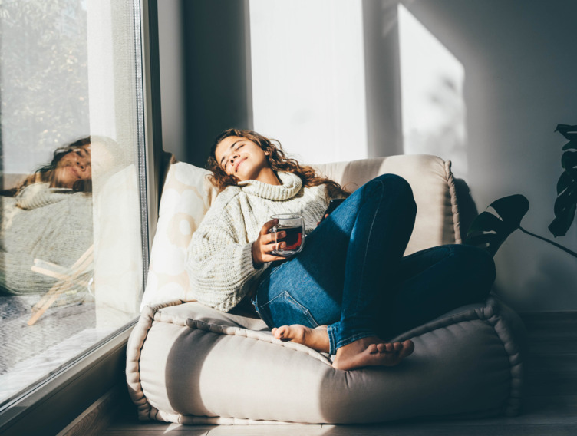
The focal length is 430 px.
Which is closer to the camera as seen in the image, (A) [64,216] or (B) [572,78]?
(A) [64,216]

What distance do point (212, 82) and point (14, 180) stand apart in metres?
1.57

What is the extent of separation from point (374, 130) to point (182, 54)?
1081 mm

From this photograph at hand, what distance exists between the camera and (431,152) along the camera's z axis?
7.41ft

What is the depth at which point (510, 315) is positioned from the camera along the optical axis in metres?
1.25

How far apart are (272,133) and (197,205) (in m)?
0.76

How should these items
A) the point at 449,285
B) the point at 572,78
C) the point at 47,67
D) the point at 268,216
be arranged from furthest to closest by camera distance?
the point at 572,78, the point at 268,216, the point at 449,285, the point at 47,67

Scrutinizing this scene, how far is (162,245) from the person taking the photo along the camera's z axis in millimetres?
1599

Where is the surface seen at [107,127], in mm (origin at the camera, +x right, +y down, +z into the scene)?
(-600, -300, 1438)

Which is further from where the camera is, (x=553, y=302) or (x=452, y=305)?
(x=553, y=302)

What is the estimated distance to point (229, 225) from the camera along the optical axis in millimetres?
1471

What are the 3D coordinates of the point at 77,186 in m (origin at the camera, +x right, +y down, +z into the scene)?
(-0.58, -0.09, 1.19)

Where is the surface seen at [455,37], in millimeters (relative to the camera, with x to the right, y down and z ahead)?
(849, -916, 2203)

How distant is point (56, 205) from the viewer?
1079 mm

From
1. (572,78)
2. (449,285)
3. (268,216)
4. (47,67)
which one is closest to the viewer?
(47,67)

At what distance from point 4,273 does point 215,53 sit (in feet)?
5.76

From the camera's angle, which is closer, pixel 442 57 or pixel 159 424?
pixel 159 424

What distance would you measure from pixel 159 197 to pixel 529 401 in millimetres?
1504

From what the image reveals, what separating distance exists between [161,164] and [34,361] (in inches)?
41.6

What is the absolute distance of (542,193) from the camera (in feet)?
7.20

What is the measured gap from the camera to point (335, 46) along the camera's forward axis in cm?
227

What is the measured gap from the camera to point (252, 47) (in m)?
2.29

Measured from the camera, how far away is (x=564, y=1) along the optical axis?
7.06 ft
